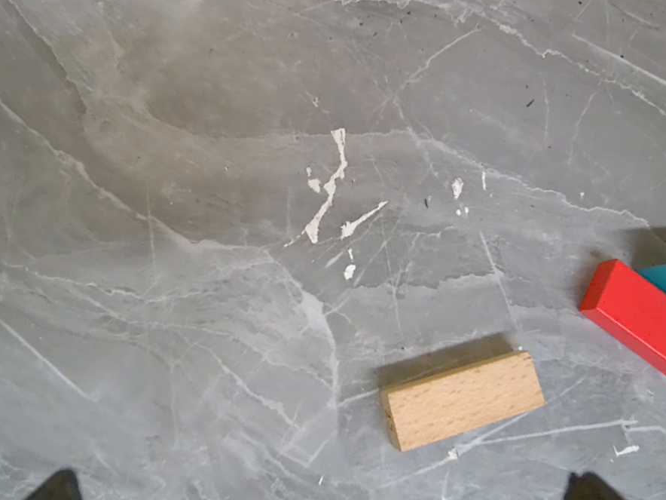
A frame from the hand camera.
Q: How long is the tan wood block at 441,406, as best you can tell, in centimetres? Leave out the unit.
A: 7.5
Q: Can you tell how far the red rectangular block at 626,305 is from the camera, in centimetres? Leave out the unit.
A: 25.4
